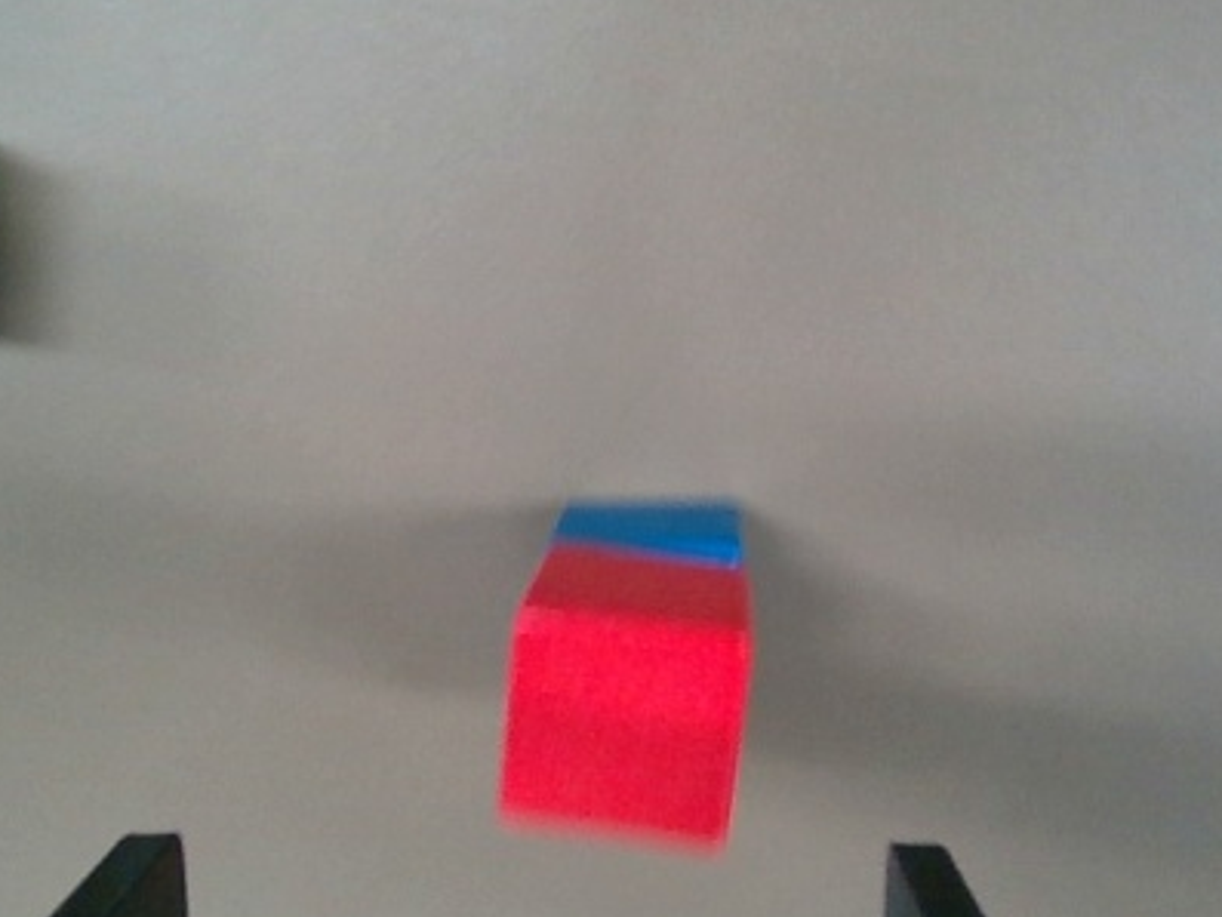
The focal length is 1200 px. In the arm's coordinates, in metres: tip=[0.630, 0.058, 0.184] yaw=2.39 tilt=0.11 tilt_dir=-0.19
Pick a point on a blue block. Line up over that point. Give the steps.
Blue block: at (654, 527)
Spot straight below the gripper: (609, 648)
Error right in the picture: about 0.005 m
Error up in the picture: about 0.008 m
Picture right, in the arm's axes = (cos(yaw), sin(yaw)) = (cos(2.39), sin(2.39)) = (-0.731, 0.683)
Picture up, in the arm's axes = (-sin(yaw), cos(yaw)) = (-0.683, -0.731)
Move = error right * picture right + error up * picture up = 0.005 * (-0.731, 0.683) + 0.008 * (-0.683, -0.731) = (-0.009, -0.002) m
New position = tip + move = (0.630, 0.058) + (-0.009, -0.002) = (0.621, 0.056) m
Length of the move = sqrt((-0.009)^2 + (-0.002)^2) = 0.009 m
Lined up before moving (within 0.02 m)? 0.009 < 0.02, so yes
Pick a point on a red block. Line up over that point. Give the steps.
Red block: at (626, 712)
Spot straight below the gripper: (609, 648)
Error right in the picture: about 0.004 m
Error up in the picture: about -0.014 m
Picture right, in the arm's axes = (cos(yaw), sin(yaw)) = (cos(2.39), sin(2.39)) = (-0.731, 0.683)
Picture up, in the arm's axes = (-sin(yaw), cos(yaw)) = (-0.683, -0.731)
Move = error right * picture right + error up * picture up = 0.004 * (-0.731, 0.683) + (-0.014) * (-0.683, -0.731) = (0.007, 0.013) m
New position = tip + move = (0.630, 0.058) + (0.007, 0.013) = (0.637, 0.071) m
Length of the move = sqrt(0.007^2 + 0.013^2) = 0.015 m
Lined up before moving (within 0.02 m)? 0.015 < 0.02, so yes
